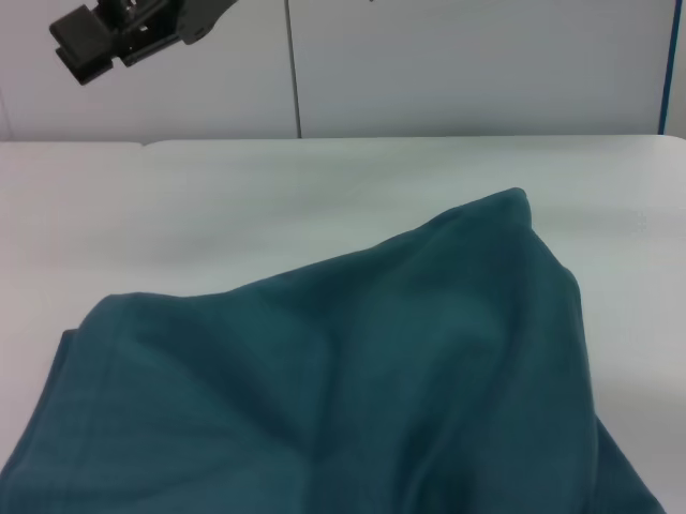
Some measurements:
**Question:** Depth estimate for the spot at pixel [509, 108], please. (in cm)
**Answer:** 71cm

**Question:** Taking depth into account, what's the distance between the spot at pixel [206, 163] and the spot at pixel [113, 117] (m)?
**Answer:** 0.19m

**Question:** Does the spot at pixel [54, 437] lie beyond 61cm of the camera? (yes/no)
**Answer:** no

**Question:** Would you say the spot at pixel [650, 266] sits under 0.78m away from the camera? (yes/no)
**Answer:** yes

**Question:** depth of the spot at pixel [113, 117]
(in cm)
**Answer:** 81cm

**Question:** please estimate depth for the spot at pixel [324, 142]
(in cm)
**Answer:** 73cm

